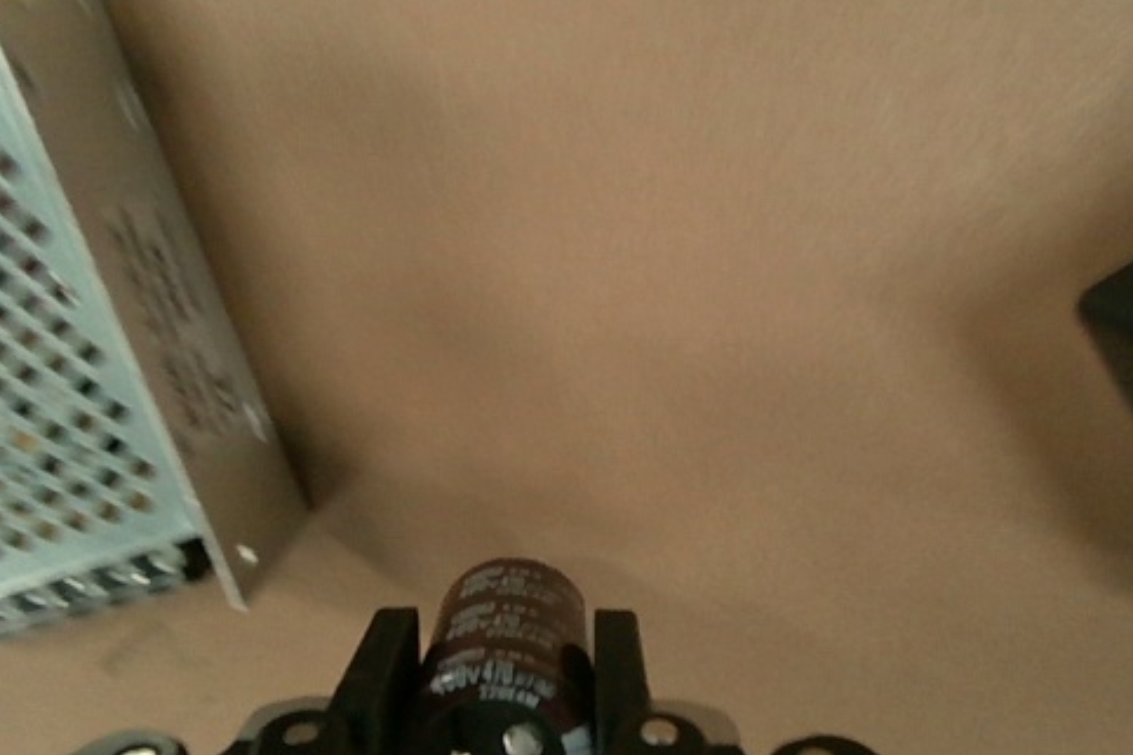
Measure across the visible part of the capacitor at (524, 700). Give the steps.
Real span ~ 2.5 cm
Opposite edges: (417, 700), (593, 700)
Span in the image = 593 - 417 = 176 px
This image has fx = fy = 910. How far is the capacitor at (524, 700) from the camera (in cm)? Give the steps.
Depth = focal length * real span / span in the image = 910 * 2.5 / 176 = 12.9 cm
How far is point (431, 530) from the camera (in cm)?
18.8
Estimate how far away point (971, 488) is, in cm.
17.9
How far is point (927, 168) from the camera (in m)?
0.165
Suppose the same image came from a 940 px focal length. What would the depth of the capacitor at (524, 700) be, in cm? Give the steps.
Depth = focal length * real span / span in the image = 940 * 2.5 / 176 = 13.4 cm
